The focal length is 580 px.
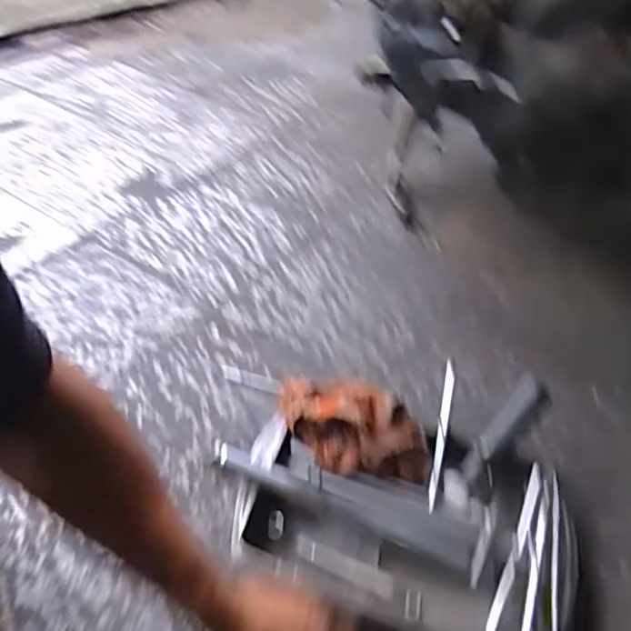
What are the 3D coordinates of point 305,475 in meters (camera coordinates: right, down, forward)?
(-0.013, 0.193, 0.696)

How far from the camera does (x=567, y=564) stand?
23.31 inches

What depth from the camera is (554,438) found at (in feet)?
2.562

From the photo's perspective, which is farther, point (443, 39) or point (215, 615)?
point (443, 39)

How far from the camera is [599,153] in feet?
3.312

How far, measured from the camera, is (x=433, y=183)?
3.879 feet

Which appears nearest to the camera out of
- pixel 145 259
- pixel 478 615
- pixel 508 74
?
pixel 478 615

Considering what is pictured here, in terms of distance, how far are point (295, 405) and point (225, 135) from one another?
0.838 meters

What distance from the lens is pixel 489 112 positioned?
3.173ft

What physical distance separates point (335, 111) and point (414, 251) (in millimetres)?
617

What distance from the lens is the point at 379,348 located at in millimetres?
884

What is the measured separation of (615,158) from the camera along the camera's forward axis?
1.020 m

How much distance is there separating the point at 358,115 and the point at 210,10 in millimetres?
846

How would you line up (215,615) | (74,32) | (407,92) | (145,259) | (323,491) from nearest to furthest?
(215,615)
(323,491)
(145,259)
(407,92)
(74,32)

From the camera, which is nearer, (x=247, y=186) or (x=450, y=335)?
(x=450, y=335)

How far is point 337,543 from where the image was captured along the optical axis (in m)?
0.640

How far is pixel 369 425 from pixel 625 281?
0.646 meters

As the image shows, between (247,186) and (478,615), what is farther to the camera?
(247,186)

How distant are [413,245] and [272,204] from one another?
0.285m

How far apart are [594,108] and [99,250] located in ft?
2.764

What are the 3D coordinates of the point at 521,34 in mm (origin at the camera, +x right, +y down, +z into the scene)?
(325, -445, 912)

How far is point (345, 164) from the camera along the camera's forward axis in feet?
4.084

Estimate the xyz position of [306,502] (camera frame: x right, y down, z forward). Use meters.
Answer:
(-0.010, 0.214, 0.662)
